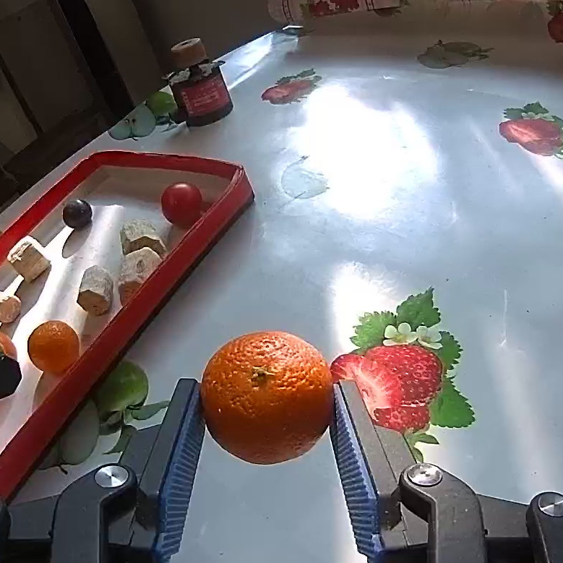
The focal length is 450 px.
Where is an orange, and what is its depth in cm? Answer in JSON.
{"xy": [266, 387], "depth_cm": 10.6}
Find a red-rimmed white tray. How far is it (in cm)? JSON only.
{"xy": [13, 449], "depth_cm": 20.2}
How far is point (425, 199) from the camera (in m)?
0.285
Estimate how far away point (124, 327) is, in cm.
25.4
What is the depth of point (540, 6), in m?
0.394
